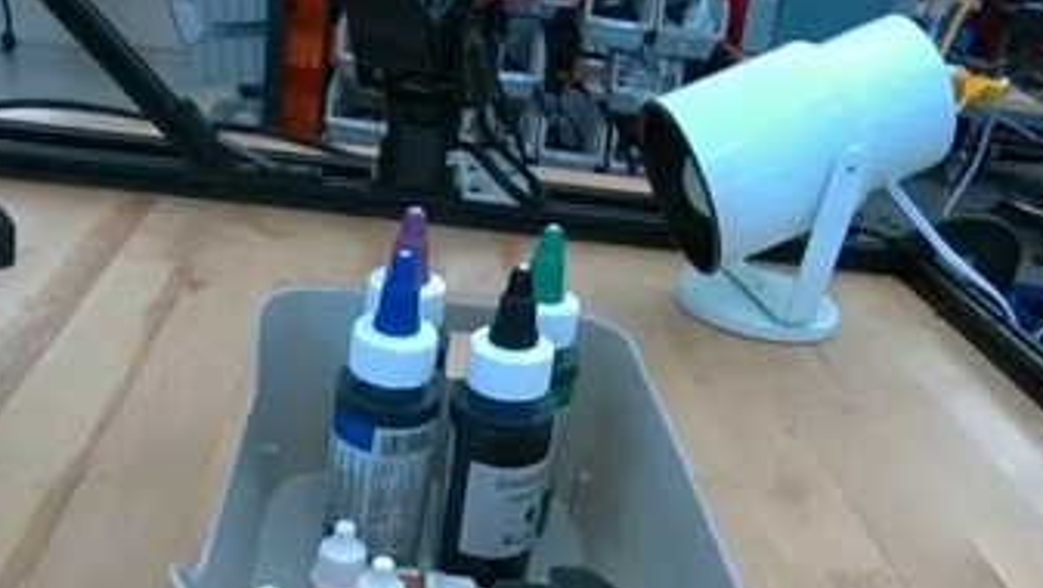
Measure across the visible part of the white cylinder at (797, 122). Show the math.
Real size ≈ 8.2 cm
Edges: (768, 54), (825, 188)
Size in the image = √((825 − 768)² + (188 − 54)²) = 146 px
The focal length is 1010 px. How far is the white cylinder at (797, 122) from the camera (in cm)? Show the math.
Depth = focal length × real size ÷ size in the image = 1010 × 8.2 ÷ 146 = 56.7 cm
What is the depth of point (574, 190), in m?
0.764
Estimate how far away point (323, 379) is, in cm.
39.1
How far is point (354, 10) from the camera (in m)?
0.636
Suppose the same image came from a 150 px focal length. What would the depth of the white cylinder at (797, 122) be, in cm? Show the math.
Depth = focal length × real size ÷ size in the image = 150 × 8.2 ÷ 146 = 8.4 cm
